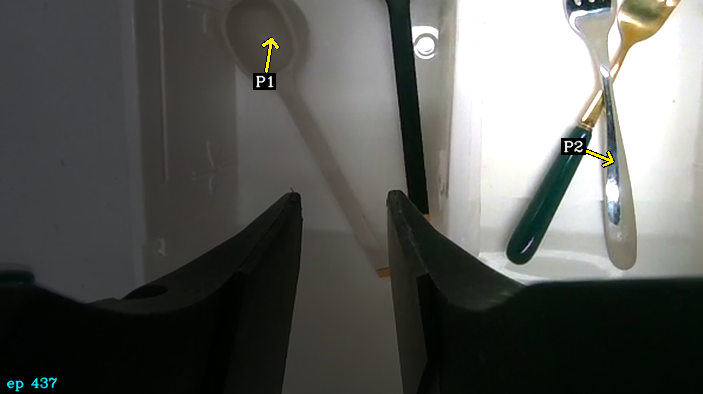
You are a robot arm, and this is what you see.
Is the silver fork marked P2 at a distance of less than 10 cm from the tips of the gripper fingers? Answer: nope
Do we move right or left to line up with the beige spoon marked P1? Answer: left
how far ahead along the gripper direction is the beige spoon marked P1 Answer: 11.8 cm
